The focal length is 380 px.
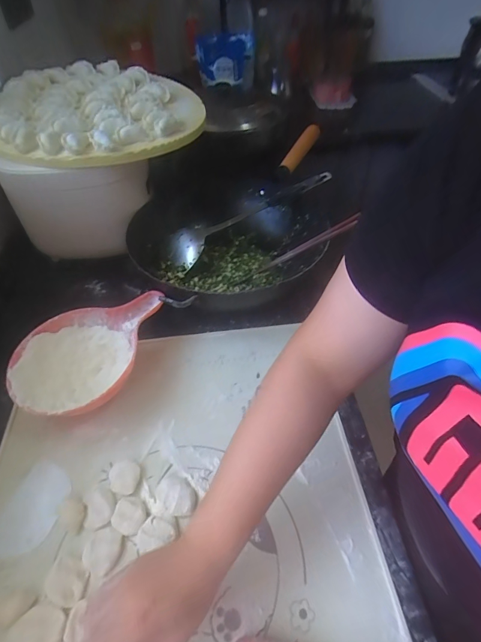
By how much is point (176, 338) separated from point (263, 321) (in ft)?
0.464

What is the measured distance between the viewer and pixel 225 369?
22.17 inches

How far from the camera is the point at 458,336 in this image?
8.31 inches

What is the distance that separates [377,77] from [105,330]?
1.434 m

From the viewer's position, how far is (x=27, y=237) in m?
0.711

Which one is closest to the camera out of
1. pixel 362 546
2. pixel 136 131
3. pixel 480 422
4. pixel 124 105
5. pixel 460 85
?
pixel 480 422

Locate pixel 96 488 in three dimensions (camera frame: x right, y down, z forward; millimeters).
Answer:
(-173, 201, 457)

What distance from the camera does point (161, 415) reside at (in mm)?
515

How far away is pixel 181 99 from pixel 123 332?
1.616 ft

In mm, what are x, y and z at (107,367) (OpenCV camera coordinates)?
(-193, 67, 552)

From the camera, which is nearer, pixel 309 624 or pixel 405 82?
pixel 309 624

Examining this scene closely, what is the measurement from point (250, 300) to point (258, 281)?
0.372 feet

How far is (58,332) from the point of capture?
56.2cm

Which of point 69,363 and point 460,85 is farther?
point 460,85

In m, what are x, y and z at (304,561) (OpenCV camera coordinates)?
(0.067, 0.251, 0.398)

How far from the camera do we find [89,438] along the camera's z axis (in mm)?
496

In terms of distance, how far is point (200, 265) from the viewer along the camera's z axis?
69.4 centimetres

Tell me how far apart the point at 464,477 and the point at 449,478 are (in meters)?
0.012

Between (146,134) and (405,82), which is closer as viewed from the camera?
(146,134)

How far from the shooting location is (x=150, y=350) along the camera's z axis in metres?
0.590

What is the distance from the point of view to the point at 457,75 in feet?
4.459

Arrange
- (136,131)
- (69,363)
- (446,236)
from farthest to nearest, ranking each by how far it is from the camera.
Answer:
(446,236) > (136,131) > (69,363)

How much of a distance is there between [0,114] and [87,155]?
0.858 feet
